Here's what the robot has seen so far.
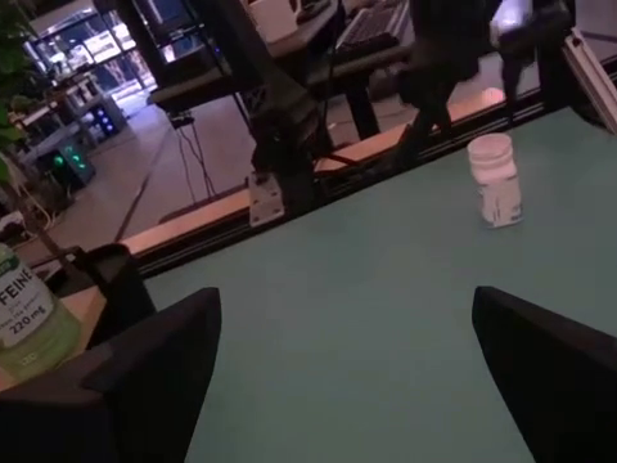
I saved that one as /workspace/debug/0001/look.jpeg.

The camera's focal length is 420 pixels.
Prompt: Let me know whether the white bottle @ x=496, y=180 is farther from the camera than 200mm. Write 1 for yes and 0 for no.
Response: 1

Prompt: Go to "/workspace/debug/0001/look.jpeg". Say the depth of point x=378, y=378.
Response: roughly 326mm

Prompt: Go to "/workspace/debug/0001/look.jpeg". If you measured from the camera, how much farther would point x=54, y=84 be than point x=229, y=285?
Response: roughly 3675mm

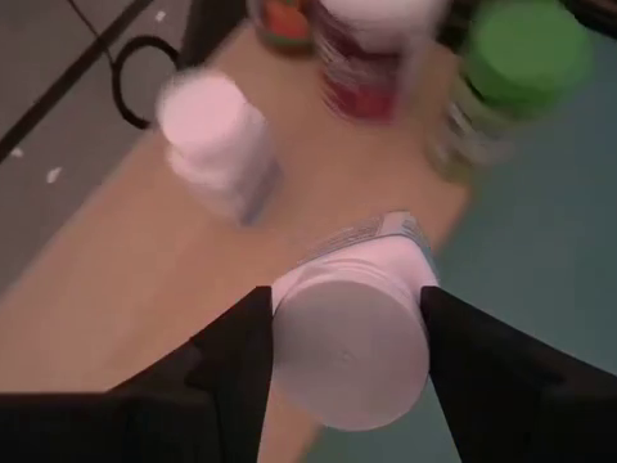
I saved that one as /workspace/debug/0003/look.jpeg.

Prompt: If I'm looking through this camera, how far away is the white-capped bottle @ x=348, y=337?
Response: roughly 89mm

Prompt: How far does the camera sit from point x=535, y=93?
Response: roughly 170mm

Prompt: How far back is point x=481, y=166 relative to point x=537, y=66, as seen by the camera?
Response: roughly 63mm

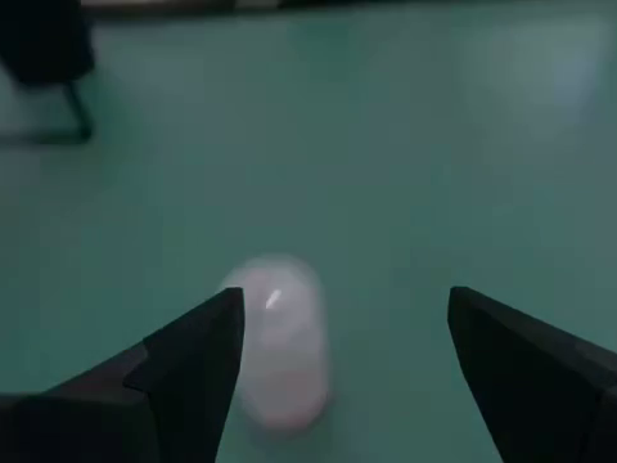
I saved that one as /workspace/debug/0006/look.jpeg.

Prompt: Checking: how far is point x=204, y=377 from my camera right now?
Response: roughly 77mm

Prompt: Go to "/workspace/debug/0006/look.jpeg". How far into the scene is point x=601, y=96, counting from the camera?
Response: roughly 318mm

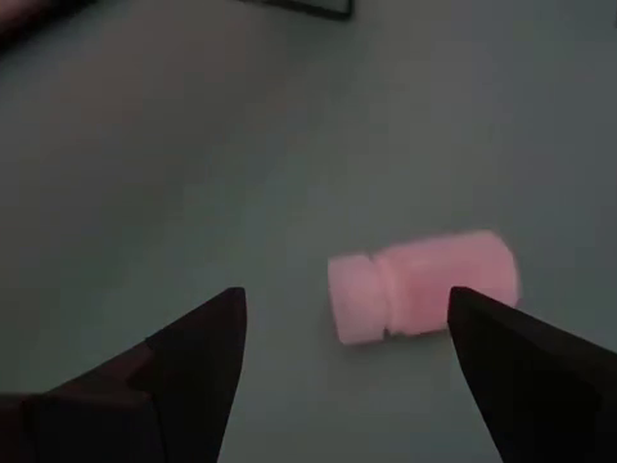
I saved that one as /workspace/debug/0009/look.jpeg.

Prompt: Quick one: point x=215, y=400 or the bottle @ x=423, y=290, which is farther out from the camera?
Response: the bottle @ x=423, y=290

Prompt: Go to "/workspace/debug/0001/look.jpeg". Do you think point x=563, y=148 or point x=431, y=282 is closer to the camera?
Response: point x=431, y=282

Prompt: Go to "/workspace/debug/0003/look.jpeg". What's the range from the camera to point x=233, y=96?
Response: roughly 184mm

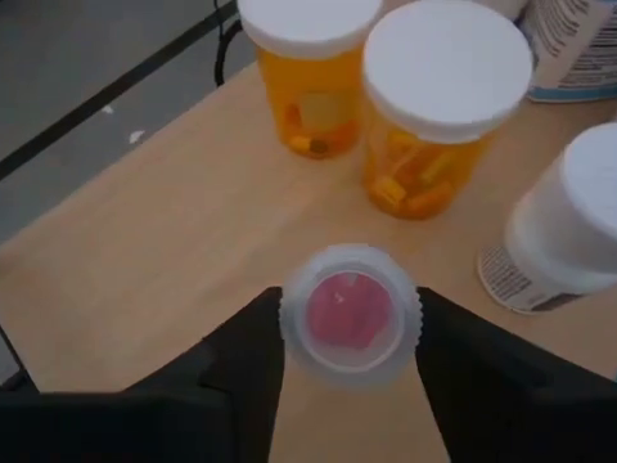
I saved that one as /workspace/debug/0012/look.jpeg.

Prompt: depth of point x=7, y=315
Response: roughly 155mm

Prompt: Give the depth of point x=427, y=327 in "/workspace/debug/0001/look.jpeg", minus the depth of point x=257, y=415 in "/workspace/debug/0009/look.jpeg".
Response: 202mm

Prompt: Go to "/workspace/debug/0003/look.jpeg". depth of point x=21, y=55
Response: roughly 1542mm

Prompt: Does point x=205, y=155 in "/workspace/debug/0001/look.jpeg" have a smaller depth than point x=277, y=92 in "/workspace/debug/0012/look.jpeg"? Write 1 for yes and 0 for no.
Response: 0

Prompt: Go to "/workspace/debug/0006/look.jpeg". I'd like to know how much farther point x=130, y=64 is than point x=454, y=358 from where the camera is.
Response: roughly 256mm

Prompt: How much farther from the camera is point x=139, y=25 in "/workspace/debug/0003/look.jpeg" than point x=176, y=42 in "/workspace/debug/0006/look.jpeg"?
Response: 1056mm

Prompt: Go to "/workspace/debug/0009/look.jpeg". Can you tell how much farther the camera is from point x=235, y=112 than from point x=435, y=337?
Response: roughly 92mm

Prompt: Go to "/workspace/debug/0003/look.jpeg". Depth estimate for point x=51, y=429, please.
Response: roughly 36mm

